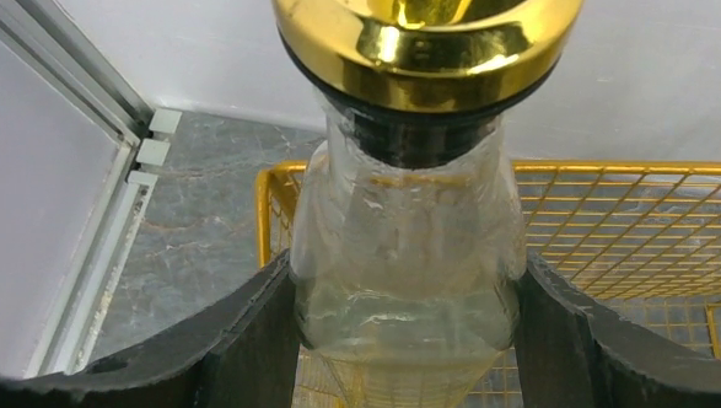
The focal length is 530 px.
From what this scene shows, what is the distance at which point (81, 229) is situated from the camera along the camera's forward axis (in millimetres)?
460

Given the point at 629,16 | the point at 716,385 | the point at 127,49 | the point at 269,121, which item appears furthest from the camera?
the point at 269,121

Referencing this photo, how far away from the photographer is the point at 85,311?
41.0cm

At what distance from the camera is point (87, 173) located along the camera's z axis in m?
0.459

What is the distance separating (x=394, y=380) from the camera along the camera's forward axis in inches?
5.10

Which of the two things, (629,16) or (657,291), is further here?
(657,291)

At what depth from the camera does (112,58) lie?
41.1 cm

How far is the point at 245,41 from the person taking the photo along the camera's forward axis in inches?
13.85

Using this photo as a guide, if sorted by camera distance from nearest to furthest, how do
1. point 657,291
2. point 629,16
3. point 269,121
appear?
point 629,16, point 657,291, point 269,121

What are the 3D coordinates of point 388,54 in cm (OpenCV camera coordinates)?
(0.4, -1.9, 6.5)

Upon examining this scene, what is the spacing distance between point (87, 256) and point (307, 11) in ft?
1.423

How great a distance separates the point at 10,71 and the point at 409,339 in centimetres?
36.6

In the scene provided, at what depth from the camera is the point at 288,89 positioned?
0.395m

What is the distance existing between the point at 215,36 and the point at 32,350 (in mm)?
277

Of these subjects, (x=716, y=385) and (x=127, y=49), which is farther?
(x=127, y=49)

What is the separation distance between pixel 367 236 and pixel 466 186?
23 mm

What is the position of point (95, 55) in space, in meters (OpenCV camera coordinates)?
(-0.190, -0.107, 0.401)

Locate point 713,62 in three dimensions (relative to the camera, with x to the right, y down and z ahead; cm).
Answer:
(18.9, -7.6, 26.2)

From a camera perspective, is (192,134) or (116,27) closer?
(116,27)

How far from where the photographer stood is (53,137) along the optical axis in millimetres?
416

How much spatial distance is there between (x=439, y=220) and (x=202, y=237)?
0.334m

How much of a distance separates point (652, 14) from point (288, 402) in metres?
0.243

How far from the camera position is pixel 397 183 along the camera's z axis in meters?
0.094
